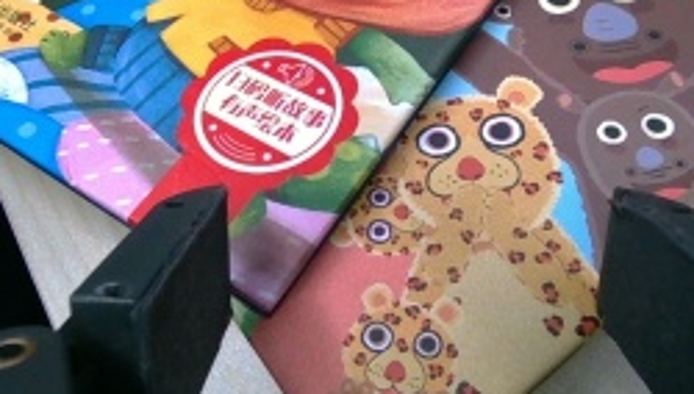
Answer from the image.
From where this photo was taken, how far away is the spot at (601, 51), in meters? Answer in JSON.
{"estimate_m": 0.132}

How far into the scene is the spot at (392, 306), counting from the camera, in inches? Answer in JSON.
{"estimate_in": 4.3}

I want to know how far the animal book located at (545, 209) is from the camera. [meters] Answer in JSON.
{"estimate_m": 0.115}

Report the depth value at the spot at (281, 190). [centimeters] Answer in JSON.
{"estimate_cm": 10.4}

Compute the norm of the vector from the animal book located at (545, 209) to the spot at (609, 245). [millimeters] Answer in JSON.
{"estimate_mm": 28}

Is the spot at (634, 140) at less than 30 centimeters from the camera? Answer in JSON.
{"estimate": true}

